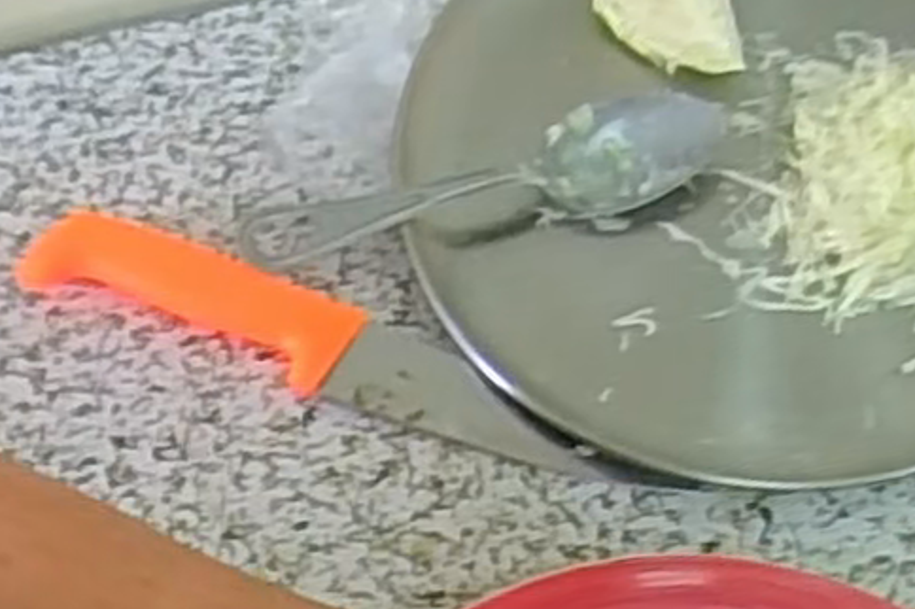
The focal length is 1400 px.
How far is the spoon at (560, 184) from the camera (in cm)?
52.9
